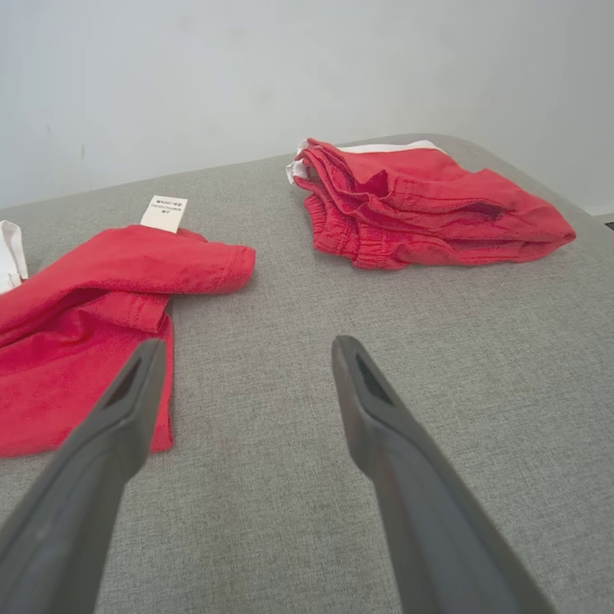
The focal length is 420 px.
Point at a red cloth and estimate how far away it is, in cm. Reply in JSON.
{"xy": [405, 211], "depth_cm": 26.0}
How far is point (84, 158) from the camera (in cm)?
58.7
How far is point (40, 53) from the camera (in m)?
0.501
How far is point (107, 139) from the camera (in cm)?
57.8
